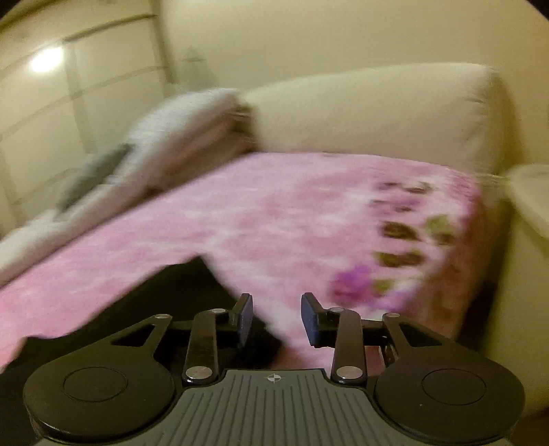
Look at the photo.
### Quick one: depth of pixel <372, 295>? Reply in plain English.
Along the camera's viewing axis, pixel <372, 295> is 240mm out.

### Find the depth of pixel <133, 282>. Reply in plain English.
The estimated depth of pixel <133, 282> from the camera is 380mm.

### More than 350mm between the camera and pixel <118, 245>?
yes

